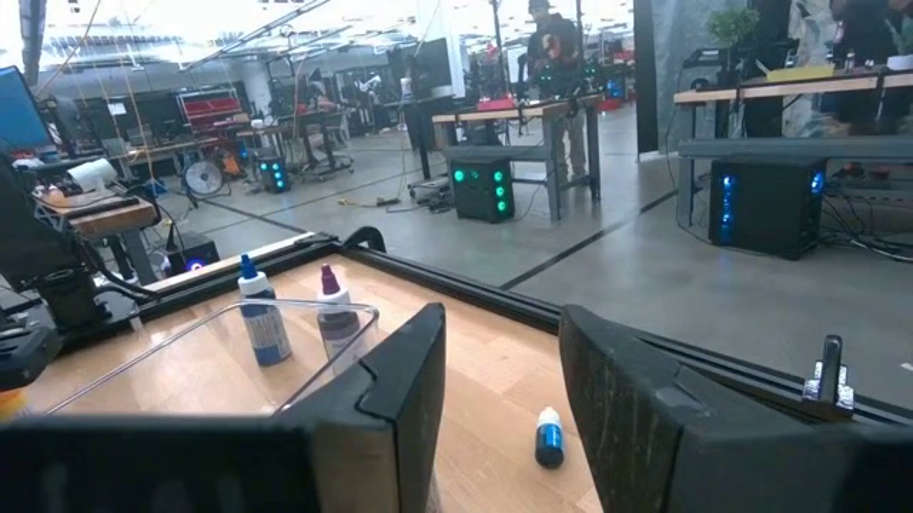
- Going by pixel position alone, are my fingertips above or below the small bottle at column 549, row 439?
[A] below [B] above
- [B] above
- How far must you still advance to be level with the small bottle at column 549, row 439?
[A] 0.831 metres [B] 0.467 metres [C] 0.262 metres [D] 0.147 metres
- [D] 0.147 metres
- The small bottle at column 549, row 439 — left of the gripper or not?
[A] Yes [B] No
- [B] No
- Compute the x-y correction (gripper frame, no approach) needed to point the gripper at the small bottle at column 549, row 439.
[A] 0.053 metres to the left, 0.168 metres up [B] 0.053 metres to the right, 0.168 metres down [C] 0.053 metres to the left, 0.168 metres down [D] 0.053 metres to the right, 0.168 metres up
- [B] 0.053 metres to the right, 0.168 metres down
